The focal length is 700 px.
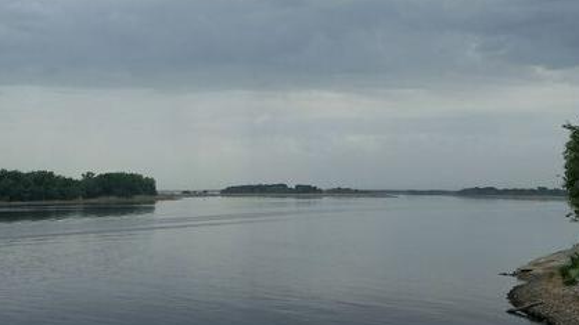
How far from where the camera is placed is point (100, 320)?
1804 inches

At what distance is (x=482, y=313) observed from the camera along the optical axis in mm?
46490

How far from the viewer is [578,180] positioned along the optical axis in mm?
63442

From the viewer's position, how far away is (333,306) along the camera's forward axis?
166 feet

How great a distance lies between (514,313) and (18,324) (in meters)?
32.0

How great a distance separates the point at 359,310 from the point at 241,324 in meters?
9.10

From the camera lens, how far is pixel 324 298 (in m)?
54.4

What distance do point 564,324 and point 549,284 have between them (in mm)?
15498

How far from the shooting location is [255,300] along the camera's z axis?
53.4 m

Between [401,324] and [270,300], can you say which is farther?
[270,300]

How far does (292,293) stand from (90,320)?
1698 centimetres

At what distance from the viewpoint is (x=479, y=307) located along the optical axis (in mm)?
48709

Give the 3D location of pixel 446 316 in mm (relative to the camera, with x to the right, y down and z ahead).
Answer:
(10344, 10092, 45991)

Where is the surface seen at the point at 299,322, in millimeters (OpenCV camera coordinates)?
(673, 10271, 44926)

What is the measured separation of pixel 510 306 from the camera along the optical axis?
48.8m

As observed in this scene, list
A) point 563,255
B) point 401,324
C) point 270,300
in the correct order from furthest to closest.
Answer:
point 563,255
point 270,300
point 401,324

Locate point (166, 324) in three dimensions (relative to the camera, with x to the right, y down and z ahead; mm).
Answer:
(-7753, 10242, 44527)

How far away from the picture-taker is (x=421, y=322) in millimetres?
43888

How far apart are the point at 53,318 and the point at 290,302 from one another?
16.8m

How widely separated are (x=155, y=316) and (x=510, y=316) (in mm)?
23376

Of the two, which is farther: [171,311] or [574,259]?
[574,259]

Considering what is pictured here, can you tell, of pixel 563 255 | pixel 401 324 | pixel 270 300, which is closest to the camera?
pixel 401 324
